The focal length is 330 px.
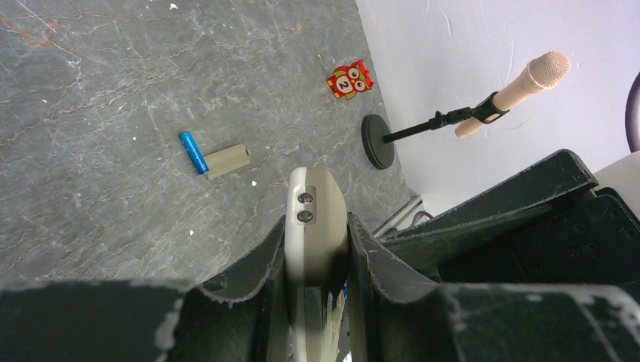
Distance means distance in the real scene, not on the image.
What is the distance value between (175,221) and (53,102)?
0.417ft

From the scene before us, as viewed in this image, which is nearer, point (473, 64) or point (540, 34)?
point (540, 34)

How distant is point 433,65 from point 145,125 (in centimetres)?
64.6

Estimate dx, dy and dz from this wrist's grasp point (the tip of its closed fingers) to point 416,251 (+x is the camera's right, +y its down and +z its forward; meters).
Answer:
(0.050, 0.017, 0.019)

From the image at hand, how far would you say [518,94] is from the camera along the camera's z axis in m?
0.498

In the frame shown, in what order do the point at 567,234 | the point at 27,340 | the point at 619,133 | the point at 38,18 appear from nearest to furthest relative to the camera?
the point at 27,340 < the point at 567,234 < the point at 38,18 < the point at 619,133

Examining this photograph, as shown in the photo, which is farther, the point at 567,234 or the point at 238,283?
the point at 567,234

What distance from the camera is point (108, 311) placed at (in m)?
0.032

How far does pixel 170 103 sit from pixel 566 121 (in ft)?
2.309

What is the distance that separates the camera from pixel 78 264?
0.750 ft

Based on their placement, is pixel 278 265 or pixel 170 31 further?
pixel 170 31

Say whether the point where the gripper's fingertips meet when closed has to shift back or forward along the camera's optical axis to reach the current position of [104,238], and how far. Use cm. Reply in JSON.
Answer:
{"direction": "forward", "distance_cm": 9.5}

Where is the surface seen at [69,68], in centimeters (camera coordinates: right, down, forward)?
(-19.6, -8.7, 24.6)

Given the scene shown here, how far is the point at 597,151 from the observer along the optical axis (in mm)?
619

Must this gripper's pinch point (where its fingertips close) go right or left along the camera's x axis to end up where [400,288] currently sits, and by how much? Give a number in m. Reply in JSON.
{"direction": "right", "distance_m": 0.019}

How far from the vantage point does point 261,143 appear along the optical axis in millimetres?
401

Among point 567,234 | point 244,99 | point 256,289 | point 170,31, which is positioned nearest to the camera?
point 256,289

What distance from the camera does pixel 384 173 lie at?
0.681 metres

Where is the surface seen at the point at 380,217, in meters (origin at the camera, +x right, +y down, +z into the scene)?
(0.105, 0.070, 0.625)

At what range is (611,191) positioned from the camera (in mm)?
149

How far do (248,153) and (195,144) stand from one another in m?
0.068

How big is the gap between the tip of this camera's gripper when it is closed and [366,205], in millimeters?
451

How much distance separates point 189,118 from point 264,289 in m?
0.295

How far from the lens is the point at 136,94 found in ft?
0.934

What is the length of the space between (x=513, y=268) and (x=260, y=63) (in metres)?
0.374

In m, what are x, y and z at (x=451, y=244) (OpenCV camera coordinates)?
(0.066, 0.033, 0.170)

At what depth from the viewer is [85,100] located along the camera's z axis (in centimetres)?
25.1
